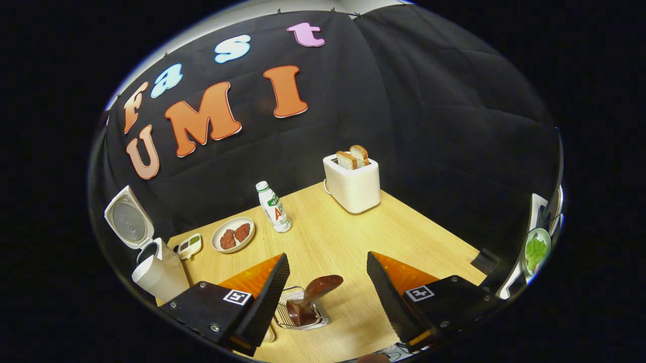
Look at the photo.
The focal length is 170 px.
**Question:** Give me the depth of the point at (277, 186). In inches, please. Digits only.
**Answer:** 31

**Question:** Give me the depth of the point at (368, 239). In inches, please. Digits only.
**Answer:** 16

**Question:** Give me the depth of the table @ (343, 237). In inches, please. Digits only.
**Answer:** 17

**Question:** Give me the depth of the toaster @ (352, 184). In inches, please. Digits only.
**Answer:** 18

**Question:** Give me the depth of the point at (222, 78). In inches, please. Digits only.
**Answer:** 18

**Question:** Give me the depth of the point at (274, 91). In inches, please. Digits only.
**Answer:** 23

